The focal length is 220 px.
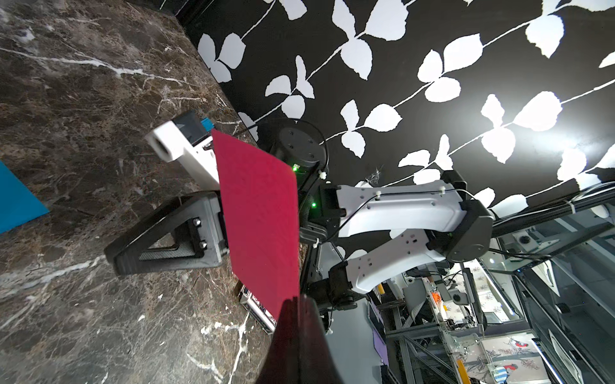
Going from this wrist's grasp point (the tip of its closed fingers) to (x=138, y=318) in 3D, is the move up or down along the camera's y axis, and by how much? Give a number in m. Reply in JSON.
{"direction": "down", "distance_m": 0.097}

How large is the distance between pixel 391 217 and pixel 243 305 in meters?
0.290

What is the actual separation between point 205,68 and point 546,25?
0.850m

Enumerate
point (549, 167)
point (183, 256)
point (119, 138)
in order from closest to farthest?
point (183, 256) → point (119, 138) → point (549, 167)

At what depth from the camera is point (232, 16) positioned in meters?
0.622

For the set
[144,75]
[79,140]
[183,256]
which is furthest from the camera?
[144,75]

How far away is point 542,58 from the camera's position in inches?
20.81

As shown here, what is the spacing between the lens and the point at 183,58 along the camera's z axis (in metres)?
0.531

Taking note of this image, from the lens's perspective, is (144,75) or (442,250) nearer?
(442,250)

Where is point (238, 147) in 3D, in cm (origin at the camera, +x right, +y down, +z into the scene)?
(-3.2, -1.8, 10.8)

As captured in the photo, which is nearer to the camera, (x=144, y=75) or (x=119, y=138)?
(x=119, y=138)

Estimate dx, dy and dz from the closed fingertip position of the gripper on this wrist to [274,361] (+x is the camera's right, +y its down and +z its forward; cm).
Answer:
(-0.8, -0.5, -3.5)

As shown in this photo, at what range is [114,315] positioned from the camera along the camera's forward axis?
23.8 cm

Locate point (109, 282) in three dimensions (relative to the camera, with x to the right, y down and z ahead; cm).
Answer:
(-22.0, 10.3, 24.6)

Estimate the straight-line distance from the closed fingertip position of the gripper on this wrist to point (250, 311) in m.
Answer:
0.344

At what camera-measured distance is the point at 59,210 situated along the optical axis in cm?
23.4

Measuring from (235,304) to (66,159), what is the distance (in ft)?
0.989

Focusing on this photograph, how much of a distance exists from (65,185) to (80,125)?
0.277 ft

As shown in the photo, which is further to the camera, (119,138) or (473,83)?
(473,83)

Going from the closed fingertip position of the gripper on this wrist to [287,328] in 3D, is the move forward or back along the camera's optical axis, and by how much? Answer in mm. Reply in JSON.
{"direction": "back", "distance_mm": 23}

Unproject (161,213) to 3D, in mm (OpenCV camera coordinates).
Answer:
(-119, 22, 182)

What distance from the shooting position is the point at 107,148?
302 millimetres

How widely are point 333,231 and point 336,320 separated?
0.474 m

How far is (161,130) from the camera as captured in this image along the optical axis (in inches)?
7.62

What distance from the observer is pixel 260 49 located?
642 mm

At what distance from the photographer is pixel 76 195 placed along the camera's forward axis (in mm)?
252

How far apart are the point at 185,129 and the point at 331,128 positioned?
1.789ft
